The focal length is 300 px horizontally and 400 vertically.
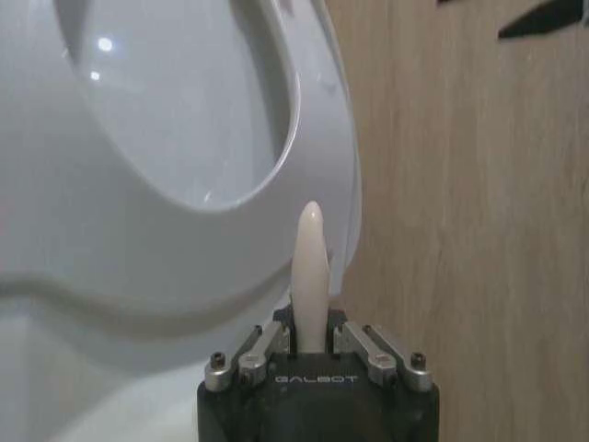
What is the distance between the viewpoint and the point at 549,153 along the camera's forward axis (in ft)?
1.520

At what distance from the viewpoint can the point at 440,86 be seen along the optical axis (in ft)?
1.973

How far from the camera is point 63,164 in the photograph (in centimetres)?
18.1

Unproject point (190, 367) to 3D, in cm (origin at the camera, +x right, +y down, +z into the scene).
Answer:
(-9.3, 9.4, 26.3)

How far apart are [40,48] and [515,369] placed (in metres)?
0.652

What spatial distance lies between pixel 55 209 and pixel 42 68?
0.062 m

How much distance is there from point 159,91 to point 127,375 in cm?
19.2

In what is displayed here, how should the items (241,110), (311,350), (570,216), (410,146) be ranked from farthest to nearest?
(410,146)
(570,216)
(241,110)
(311,350)

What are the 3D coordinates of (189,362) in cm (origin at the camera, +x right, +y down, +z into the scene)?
(-9.5, 9.0, 26.3)

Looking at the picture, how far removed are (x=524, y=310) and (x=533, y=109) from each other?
0.811 feet

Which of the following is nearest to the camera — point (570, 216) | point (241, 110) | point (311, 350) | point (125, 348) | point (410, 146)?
point (311, 350)

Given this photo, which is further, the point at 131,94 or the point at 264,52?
the point at 264,52

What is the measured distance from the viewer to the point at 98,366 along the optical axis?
0.712ft

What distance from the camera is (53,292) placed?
19.2 centimetres

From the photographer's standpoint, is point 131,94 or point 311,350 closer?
point 311,350

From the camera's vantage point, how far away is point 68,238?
0.188 metres

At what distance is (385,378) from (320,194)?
0.214 m

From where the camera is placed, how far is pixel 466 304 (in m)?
0.548

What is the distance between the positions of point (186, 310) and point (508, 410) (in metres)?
0.536

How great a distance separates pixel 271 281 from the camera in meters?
0.306

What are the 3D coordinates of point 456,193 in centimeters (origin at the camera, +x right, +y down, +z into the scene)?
(30.6, -4.6, 56.9)

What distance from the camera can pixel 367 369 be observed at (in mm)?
130

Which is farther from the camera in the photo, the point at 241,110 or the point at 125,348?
the point at 241,110
